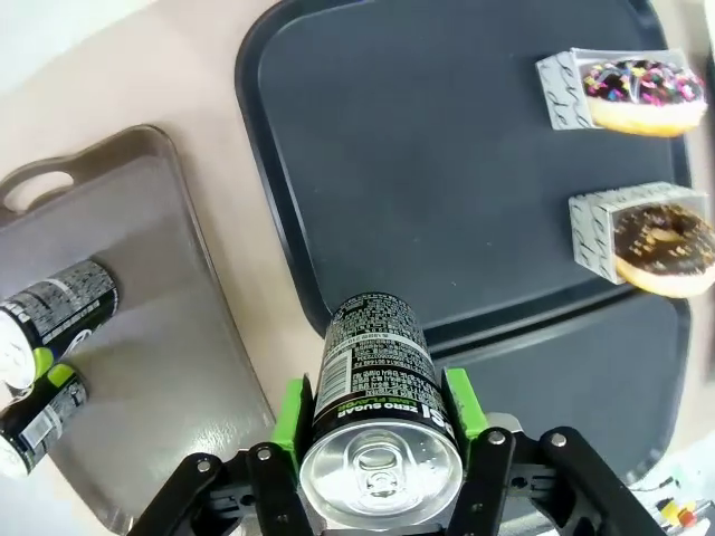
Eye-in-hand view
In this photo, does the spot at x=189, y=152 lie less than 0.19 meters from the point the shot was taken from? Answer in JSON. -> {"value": false}
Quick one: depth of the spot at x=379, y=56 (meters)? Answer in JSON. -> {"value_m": 0.240}
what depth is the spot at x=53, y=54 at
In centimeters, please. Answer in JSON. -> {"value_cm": 22.5}
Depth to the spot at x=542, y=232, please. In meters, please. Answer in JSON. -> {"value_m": 0.278}
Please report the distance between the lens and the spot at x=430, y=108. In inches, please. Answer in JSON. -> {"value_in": 9.9}
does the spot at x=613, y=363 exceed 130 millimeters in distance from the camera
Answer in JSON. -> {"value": true}
